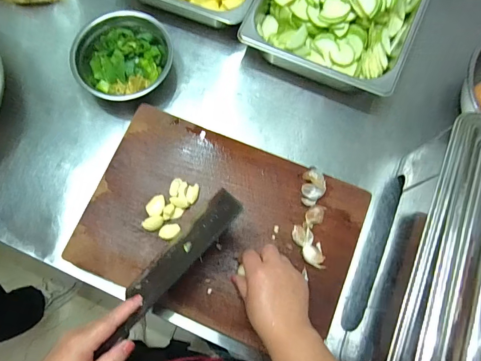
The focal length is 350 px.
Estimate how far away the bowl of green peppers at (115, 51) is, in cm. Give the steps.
Edge pixels: (69, 56), (173, 56)
Physical size ≈ 17.9 cm
Size in pixels = 173 − 69 = 104 px
Distance = focal length × physical size ÷ size in pixels = 350 × 17.9 ÷ 104 = 60.2 cm
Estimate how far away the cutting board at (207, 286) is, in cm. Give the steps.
Edge pixels: (96, 187), (343, 284)
Physical size ≈ 39.8 cm
Size in pixels = √((343 − 96)² + (284 − 187)²) = 265 px
Distance = focal length × physical size ÷ size in pixels = 350 × 39.8 ÷ 265 = 52.6 cm
